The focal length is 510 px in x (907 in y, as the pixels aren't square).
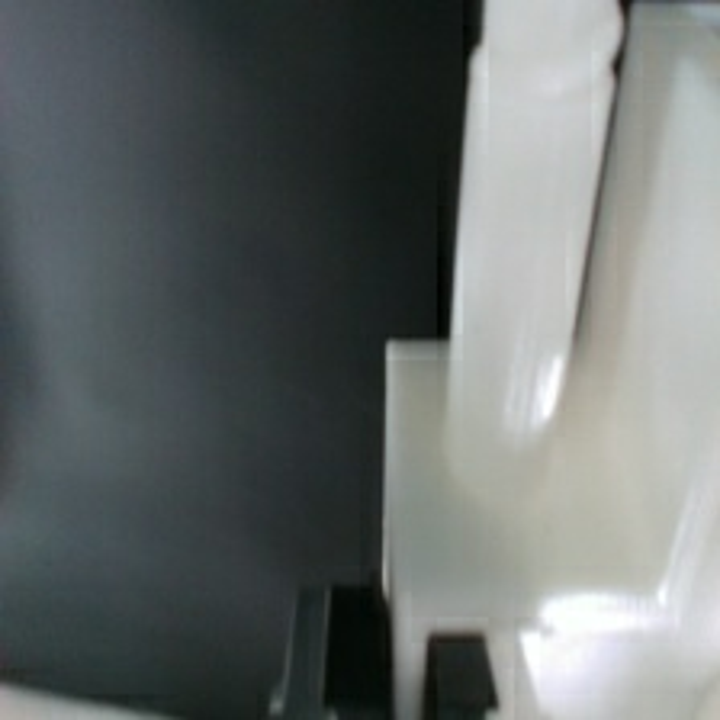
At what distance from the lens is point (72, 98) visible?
83 mm

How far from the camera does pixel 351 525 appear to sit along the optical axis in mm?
118

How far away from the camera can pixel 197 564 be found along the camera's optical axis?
12.0 centimetres

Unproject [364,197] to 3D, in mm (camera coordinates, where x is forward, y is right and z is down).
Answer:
(85, 0, -15)

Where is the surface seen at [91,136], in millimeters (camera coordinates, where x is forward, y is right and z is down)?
(85, -46, -21)

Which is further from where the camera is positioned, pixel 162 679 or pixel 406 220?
pixel 162 679

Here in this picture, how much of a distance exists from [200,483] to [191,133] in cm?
4.6

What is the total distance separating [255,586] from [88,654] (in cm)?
5.1

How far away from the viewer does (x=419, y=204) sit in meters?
0.086

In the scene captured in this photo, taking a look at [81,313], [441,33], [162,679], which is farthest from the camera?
[162,679]

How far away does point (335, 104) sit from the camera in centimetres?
7.9

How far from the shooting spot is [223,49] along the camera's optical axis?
0.078 meters

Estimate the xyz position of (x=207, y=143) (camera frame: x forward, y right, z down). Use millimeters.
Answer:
(84, -26, -20)

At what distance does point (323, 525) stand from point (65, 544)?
62 millimetres

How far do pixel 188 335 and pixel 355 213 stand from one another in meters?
0.036

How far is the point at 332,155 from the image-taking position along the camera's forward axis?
83 millimetres

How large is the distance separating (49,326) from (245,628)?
0.059m

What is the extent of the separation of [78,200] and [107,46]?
1.8 centimetres

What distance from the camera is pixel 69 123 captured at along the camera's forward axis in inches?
3.34

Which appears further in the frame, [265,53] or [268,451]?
[268,451]

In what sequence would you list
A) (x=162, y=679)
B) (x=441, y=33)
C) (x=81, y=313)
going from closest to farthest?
(x=441, y=33)
(x=81, y=313)
(x=162, y=679)

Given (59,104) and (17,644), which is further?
(17,644)

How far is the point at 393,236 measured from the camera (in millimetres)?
87
